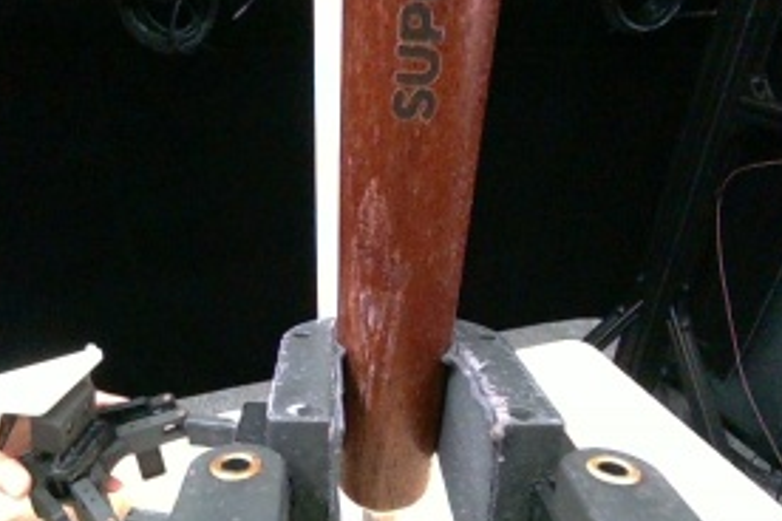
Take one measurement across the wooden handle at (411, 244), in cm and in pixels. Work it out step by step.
Actual size: about 1.6 cm
Endpoints: (340, 239), (461, 248)
Size in pixels = sqrt((461 - 340)^2 + (248 - 239)^2) = 121 px
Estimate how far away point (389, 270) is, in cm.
7.9
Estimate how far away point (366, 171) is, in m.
0.07
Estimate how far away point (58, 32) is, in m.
0.81
